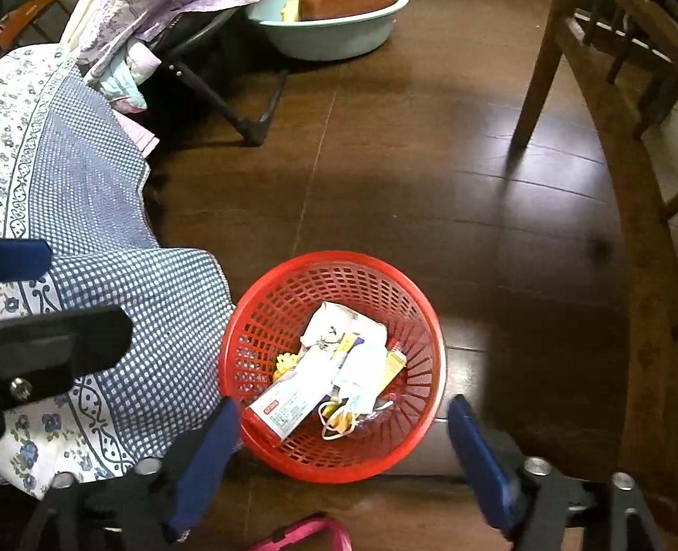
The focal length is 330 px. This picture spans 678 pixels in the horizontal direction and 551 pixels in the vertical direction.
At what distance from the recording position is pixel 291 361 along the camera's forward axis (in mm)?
353

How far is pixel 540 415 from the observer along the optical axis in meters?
0.374

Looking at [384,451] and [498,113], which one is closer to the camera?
[384,451]

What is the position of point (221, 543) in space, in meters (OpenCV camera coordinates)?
(-0.202, 0.434, 0.381)

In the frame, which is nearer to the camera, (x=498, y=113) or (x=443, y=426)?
(x=443, y=426)

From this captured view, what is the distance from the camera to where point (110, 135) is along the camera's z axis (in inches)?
15.30

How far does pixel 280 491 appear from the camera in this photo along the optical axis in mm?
402

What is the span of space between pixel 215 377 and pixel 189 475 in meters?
0.237

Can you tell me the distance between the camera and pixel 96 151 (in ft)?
1.172

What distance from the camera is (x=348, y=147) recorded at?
58.0cm

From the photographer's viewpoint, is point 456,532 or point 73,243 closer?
point 73,243

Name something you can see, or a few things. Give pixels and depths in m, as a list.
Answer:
- smooth pale green plastic basin (343,38): 0.588 m
- small knobbly yellow scrap (285,362): 0.353 m
- round red plastic basket (289,282): 0.326 m
- soft cotton cloth (93,207): 0.301 m
- creased white paper wrapper (330,327): 0.355 m
- narrow yellow packet (393,368): 0.331 m

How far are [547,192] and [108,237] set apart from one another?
2.132 ft

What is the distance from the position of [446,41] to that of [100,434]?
98.4cm

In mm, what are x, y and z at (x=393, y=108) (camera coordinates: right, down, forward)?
(107, -342, 598)

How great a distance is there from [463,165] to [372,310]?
331 mm

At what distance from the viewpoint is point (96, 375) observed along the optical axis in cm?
15.9

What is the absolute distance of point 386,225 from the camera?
51.1 centimetres
